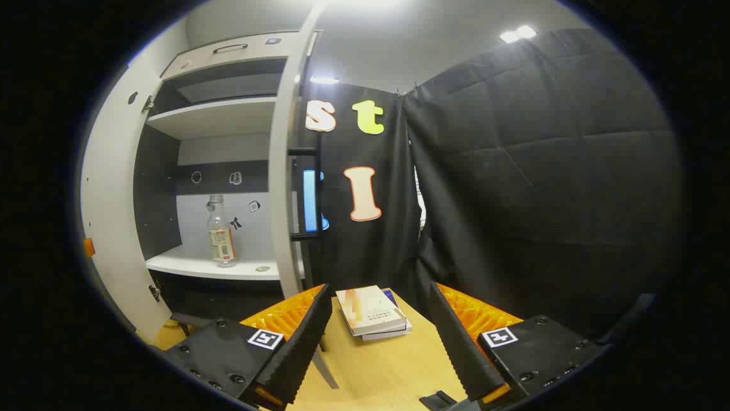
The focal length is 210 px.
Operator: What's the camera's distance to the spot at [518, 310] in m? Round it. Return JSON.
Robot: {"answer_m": 0.53}
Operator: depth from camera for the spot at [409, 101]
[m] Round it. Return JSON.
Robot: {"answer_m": 1.11}
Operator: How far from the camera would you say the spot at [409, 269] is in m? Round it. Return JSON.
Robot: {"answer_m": 1.11}
